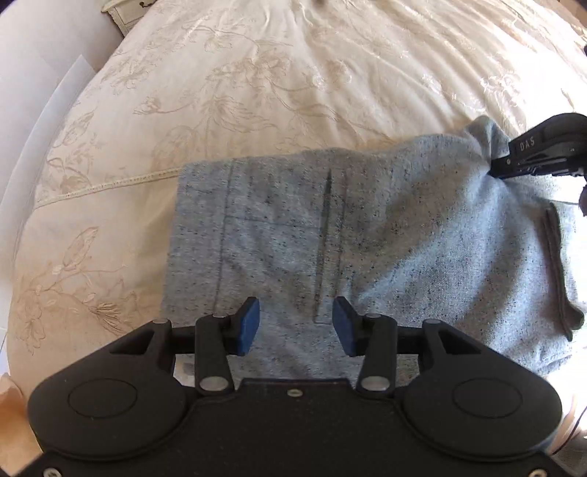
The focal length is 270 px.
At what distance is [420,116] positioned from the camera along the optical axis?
220mm

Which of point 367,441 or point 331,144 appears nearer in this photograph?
point 367,441

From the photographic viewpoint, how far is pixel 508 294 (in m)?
0.163

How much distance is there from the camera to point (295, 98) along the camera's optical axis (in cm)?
23.6

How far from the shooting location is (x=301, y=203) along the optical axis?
17.7cm

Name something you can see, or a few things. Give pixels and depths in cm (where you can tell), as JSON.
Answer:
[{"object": "light bedside cabinet", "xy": [124, 14]}, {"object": "dark pocket slit", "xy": [324, 227], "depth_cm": 17.6}, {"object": "cream embroidered bedspread", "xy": [294, 92], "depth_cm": 23.9}]

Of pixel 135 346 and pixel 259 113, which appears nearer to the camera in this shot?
pixel 135 346

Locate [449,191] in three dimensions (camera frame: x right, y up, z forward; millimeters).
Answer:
(116, 38, 180)

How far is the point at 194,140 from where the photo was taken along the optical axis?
229 millimetres

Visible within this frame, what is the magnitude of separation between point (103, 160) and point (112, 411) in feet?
0.908

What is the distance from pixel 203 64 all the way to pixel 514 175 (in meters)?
0.346

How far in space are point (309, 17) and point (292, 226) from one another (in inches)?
13.26

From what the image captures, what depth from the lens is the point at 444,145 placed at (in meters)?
0.191

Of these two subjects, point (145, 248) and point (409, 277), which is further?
point (145, 248)

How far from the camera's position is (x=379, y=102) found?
228 mm

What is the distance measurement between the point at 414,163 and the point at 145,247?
22.2cm

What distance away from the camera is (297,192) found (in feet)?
0.584

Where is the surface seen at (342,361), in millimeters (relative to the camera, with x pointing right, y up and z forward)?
(30, -77, 162)
